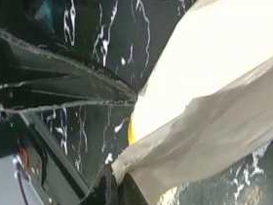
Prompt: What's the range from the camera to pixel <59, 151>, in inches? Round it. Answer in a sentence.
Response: Pixel <59, 151> appears at a camera distance of 21 inches.

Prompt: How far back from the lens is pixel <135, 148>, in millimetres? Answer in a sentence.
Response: Pixel <135, 148> has a depth from the camera of 140 millimetres.

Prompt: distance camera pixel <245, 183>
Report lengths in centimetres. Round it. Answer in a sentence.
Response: From the lens, pixel <245, 183> is about 27 centimetres away.

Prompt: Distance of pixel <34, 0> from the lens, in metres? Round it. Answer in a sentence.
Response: The distance between the lens and pixel <34, 0> is 0.26 metres.

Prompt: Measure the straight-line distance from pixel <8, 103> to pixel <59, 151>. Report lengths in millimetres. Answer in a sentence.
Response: The segment joining pixel <8, 103> and pixel <59, 151> has a length of 328 millimetres.

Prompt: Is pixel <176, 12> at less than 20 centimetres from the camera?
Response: No

